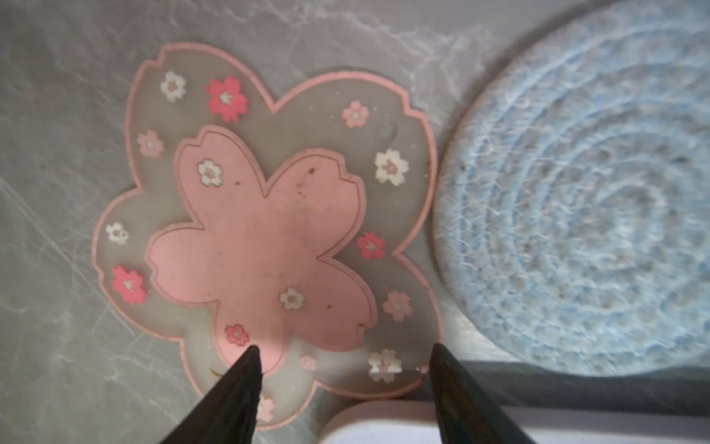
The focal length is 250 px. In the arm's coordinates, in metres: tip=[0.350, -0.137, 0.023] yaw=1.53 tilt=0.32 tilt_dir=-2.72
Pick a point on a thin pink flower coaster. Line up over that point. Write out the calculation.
Thin pink flower coaster: pixel (262, 230)
Where the gripper would land: (348, 341)
Error right in the image ≈ -0.035 m
Error up in the image ≈ 0.045 m
Image right, in the arm's axes = (cos(yaw), sin(yaw)) = (cos(1.53), sin(1.53)) = (0.041, 0.999)
Image up, in the arm's axes = (-sin(yaw), cos(yaw)) = (-0.999, 0.041)
Move = error right × image right + error up × image up = -0.035 × (0.041, 0.999) + 0.045 × (-0.999, 0.041) = (-0.046, -0.033) m
New position = tip + move = (0.350, -0.137) + (-0.046, -0.033) = (0.304, -0.170) m
Distance to move = √((-0.046)² + (-0.033)²) = 0.057 m
Lined up before moving (within 0.02 m)? 0.057 ≥ 0.02, so no
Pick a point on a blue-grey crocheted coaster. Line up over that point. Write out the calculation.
Blue-grey crocheted coaster: pixel (573, 205)
Where the gripper would land: (348, 341)
Error right in the image ≈ 0.072 m
Error up in the image ≈ 0.057 m
Image right, in the arm's axes = (cos(yaw), sin(yaw)) = (cos(1.53), sin(1.53)) = (0.041, 0.999)
Image up, in the arm's axes = (-sin(yaw), cos(yaw)) = (-0.999, 0.041)
Move = error right × image right + error up × image up = 0.072 × (0.041, 0.999) + 0.057 × (-0.999, 0.041) = (-0.054, 0.074) m
New position = tip + move = (0.350, -0.137) + (-0.054, 0.074) = (0.296, -0.063) m
Distance to move = √((-0.054)² + 0.074²) = 0.092 m
Lined up before moving (within 0.02 m)? 0.092 ≥ 0.02, so no
